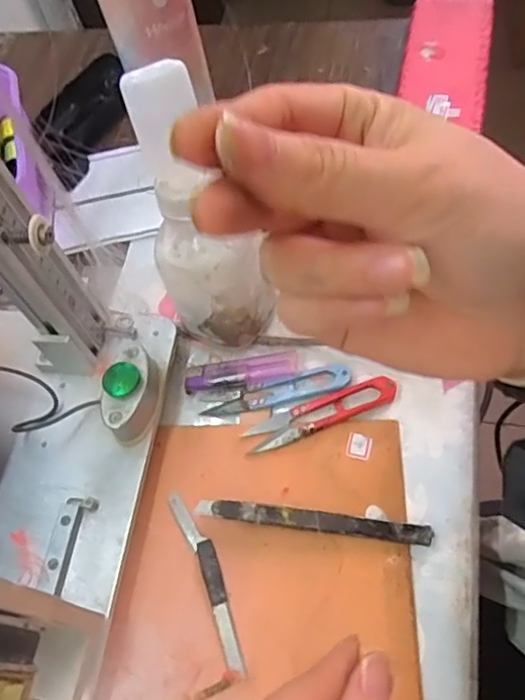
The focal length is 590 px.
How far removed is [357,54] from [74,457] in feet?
1.405

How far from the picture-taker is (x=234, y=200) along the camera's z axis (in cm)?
14.4

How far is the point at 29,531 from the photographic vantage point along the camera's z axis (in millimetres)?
349

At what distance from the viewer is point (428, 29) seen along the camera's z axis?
54.1 cm

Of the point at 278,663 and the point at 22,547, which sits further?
the point at 22,547

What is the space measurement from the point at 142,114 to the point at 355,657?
26.5cm

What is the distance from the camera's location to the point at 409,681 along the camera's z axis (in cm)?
30.1

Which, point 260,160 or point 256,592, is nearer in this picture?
point 260,160

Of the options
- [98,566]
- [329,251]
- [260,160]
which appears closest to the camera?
[260,160]

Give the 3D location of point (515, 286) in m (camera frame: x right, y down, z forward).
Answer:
(0.074, -0.018, 0.173)

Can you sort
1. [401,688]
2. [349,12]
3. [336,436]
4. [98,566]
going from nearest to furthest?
[401,688] → [98,566] → [336,436] → [349,12]

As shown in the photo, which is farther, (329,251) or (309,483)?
(309,483)

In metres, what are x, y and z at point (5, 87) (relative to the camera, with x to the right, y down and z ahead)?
(-0.224, -0.228, 0.531)

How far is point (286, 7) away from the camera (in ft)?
5.477

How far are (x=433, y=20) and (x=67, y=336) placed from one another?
43.4 cm

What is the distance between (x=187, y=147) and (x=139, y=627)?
0.287 meters

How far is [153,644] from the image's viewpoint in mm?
327

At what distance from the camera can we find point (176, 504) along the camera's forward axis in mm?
365

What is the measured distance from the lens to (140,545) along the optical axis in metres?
0.359

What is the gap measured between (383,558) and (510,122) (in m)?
1.421

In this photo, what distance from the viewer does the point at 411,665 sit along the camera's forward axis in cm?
30.5

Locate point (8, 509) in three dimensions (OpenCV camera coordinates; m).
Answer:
(-0.156, 0.098, 0.360)

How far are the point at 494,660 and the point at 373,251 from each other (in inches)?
17.23
